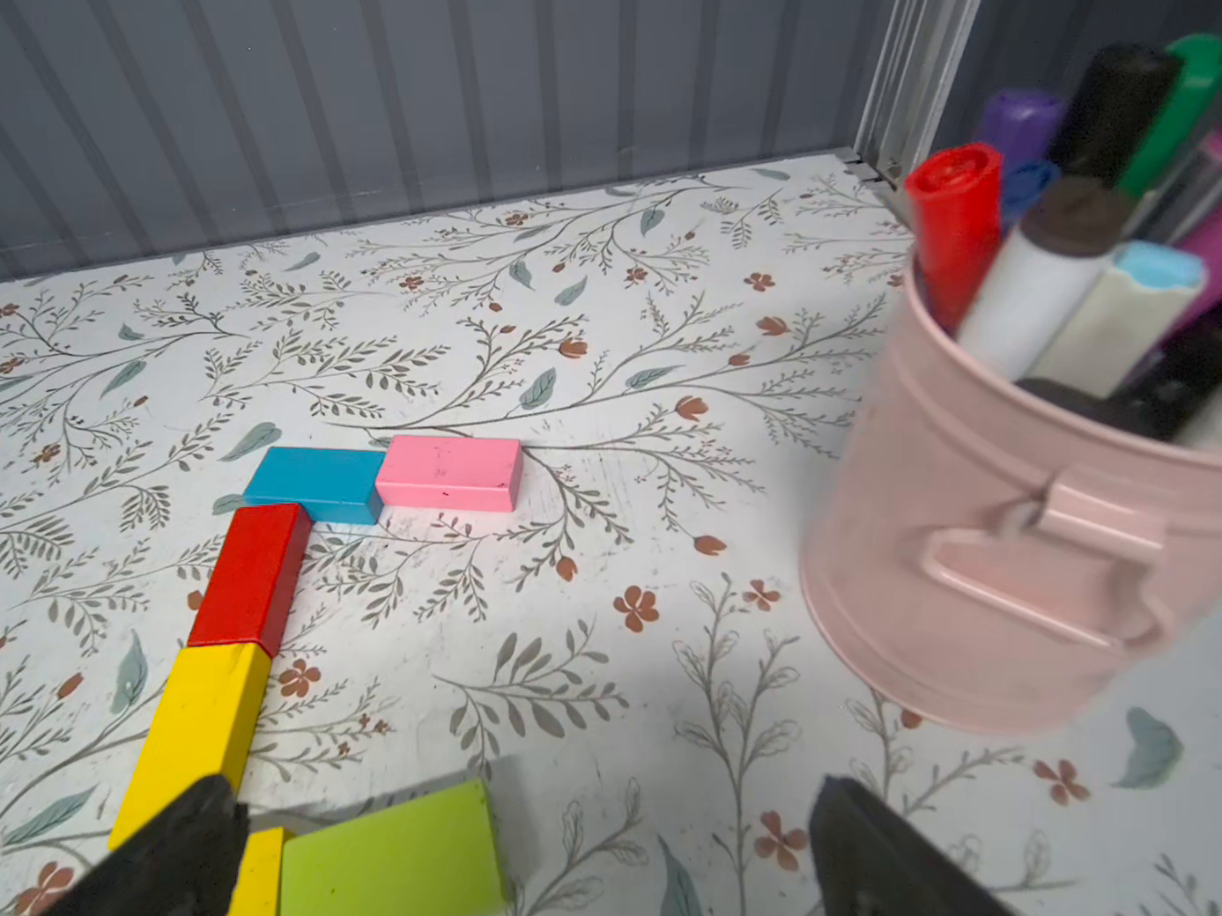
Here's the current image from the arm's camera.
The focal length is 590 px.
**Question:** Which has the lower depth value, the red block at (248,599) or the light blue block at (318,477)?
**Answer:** the red block

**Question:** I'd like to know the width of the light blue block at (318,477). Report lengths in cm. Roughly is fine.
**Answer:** 3 cm

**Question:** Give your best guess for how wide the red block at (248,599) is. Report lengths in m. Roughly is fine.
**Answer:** 0.03 m

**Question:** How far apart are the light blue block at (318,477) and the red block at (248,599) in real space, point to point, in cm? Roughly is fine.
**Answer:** 6 cm

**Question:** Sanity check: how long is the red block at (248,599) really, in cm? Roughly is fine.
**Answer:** 6 cm

